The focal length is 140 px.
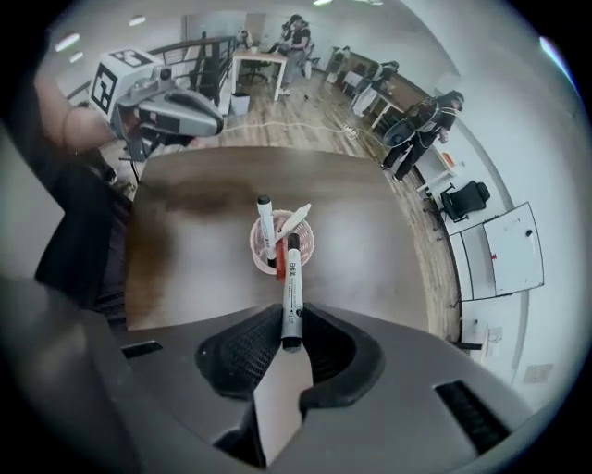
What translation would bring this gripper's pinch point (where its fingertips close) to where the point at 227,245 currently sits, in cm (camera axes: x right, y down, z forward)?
(-12.3, -3.1, 14.5)

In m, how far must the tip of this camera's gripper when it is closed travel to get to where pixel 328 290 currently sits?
0.200

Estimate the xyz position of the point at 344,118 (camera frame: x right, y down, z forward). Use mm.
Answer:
(975, -2278, 2170)

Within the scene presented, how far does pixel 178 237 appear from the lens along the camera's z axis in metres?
0.227

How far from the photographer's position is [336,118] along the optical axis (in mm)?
2065

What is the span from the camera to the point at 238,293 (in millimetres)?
231

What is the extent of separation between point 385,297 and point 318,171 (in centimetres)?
39.0

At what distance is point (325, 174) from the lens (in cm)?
38.0

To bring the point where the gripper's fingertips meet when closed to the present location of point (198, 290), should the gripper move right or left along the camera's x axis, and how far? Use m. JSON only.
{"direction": "left", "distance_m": 0.167}

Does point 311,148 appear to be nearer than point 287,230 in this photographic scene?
No

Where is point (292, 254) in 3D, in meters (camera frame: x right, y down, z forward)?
(-0.002, 0.022, 0.153)

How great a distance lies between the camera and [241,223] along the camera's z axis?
274 millimetres

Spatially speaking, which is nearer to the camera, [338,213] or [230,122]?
[338,213]

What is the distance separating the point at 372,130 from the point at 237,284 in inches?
140.30

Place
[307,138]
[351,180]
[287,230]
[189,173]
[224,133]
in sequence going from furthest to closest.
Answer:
[307,138], [224,133], [351,180], [189,173], [287,230]

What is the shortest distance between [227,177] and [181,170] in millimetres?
123

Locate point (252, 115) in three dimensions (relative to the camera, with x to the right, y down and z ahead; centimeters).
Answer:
(-58.1, -162.3, 151.0)

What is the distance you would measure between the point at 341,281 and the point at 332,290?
0.030 metres

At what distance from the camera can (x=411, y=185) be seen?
2027 mm

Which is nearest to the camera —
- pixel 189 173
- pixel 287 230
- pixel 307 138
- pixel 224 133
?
pixel 287 230

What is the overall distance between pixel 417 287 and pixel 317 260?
1.225ft

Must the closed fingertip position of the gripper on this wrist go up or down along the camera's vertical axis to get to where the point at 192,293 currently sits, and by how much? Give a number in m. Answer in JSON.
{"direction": "down", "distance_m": 0.054}

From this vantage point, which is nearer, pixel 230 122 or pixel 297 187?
pixel 297 187

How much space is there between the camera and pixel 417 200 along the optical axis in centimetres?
193.6

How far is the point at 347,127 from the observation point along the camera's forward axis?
203.9cm

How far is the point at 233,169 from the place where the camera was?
307 millimetres

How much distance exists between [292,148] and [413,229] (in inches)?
84.48
